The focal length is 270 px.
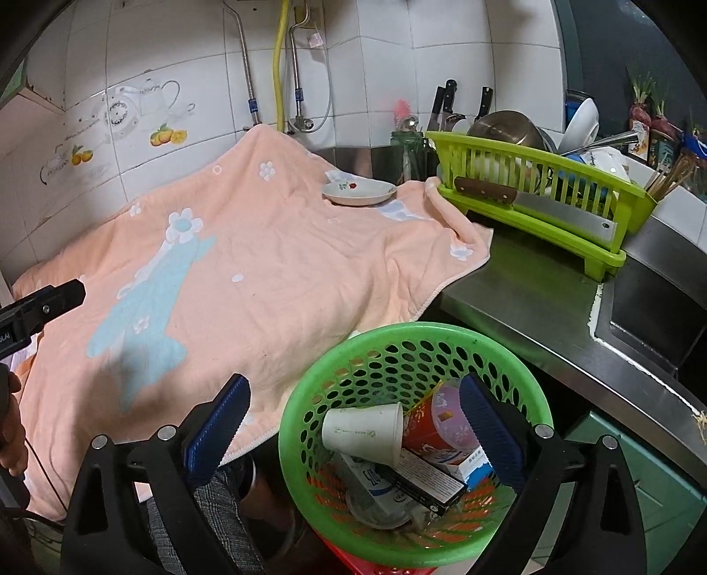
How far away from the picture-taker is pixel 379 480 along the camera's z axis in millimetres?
271

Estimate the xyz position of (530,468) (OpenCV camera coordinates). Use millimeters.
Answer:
(52, 49, 55)

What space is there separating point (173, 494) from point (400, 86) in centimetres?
92.9

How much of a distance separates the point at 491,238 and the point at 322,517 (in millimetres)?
470

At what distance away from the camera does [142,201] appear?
1.576 feet

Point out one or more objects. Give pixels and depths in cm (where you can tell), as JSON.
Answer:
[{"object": "green perforated basket", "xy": [411, 354], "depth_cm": 34.1}, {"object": "lime dish rack", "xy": [530, 190], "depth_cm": 34.7}, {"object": "white paper cup", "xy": [363, 431], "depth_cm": 26.4}, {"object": "steel counter", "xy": [530, 301], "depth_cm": 30.0}, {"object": "red printed cup", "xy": [438, 420], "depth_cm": 26.0}, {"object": "small white plate", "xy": [358, 193]}]

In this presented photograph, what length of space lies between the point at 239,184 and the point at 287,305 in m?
0.439

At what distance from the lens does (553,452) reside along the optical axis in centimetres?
5.3

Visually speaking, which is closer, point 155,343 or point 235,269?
point 155,343

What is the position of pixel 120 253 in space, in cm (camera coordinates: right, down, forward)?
(-55.4, -11.3, 46.7)

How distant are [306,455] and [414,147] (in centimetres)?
72.9

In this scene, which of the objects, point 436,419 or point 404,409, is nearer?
point 436,419

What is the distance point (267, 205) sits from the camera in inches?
22.89

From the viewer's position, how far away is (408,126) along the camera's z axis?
596 mm

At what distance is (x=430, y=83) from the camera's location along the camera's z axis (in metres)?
0.622

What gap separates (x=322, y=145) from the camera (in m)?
0.754

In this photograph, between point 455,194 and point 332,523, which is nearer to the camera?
point 332,523

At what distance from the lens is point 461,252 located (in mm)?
388
